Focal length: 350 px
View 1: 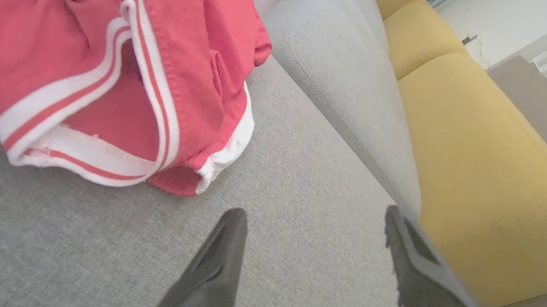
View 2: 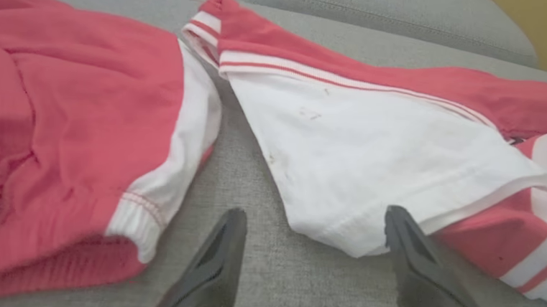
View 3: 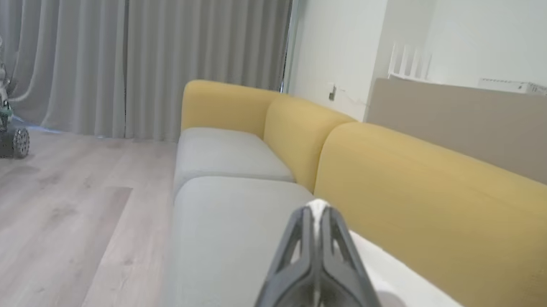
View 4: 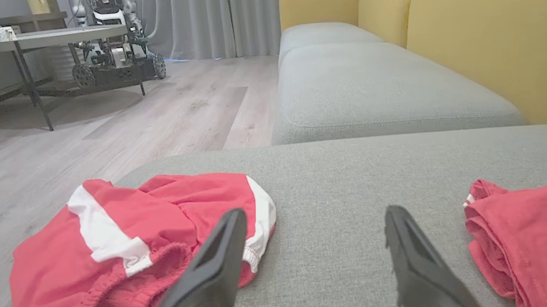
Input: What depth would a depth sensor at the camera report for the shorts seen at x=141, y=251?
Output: 0.302 m
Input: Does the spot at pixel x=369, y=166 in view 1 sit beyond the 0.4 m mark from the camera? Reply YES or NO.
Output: YES
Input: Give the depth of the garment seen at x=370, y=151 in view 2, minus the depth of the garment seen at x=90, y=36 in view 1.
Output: -0.041 m
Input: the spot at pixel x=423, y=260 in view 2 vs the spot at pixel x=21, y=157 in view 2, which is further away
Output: the spot at pixel x=21, y=157 in view 2
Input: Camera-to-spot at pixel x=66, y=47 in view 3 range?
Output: 3.014 m
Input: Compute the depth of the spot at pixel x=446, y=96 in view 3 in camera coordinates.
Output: 1.237 m
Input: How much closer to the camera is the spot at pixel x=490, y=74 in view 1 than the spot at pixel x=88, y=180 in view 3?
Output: 0.523 m
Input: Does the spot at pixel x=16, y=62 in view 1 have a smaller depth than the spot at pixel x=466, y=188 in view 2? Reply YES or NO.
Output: NO
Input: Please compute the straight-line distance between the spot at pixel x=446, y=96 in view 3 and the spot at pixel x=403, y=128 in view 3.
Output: 0.261 m
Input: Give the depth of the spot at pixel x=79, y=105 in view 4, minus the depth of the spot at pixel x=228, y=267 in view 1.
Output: 2.253 m
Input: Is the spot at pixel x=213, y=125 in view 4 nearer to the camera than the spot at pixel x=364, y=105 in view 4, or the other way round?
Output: the spot at pixel x=364, y=105 in view 4
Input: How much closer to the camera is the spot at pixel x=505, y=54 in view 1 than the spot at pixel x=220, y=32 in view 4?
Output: 1.876 m
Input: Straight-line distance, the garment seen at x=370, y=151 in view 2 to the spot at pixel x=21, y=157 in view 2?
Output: 0.140 m
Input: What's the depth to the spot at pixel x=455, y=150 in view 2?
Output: 0.145 m
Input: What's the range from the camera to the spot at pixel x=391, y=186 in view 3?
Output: 0.996 m
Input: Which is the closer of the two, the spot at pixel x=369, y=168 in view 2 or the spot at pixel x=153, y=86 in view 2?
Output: the spot at pixel x=369, y=168 in view 2
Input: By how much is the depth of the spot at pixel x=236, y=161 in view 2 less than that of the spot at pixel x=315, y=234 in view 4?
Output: 0.153 m
